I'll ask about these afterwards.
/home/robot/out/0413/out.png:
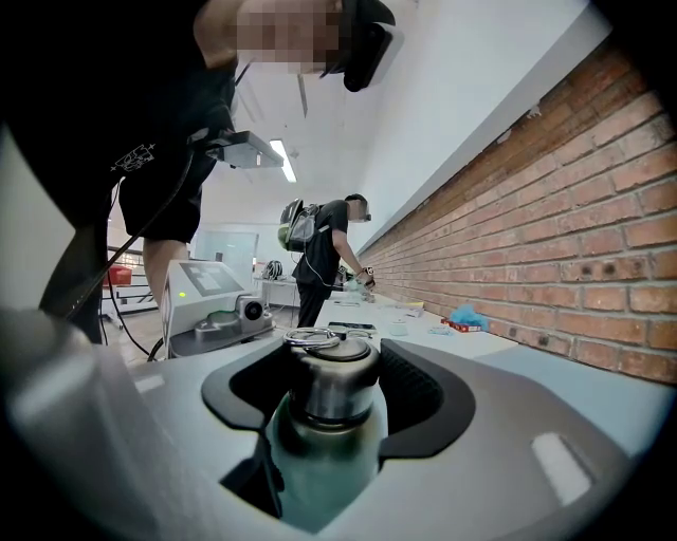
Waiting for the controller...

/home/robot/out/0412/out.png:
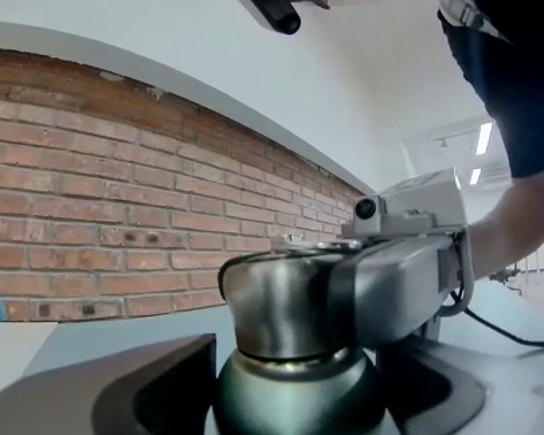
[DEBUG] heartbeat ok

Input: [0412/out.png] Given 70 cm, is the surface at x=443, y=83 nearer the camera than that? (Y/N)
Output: N
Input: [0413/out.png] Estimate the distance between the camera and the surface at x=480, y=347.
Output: 31.9 cm
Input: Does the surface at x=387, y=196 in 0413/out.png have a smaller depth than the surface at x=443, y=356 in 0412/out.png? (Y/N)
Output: N
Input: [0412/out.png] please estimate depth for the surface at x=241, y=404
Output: 7.0 cm
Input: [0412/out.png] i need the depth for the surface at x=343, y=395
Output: 6.4 cm
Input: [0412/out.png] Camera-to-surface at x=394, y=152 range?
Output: 163.8 cm
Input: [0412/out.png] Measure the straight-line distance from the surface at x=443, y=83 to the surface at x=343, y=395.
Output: 246.8 cm
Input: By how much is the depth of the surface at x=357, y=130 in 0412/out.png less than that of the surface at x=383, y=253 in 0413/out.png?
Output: 43.2 cm
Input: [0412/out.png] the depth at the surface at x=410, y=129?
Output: 157.5 cm
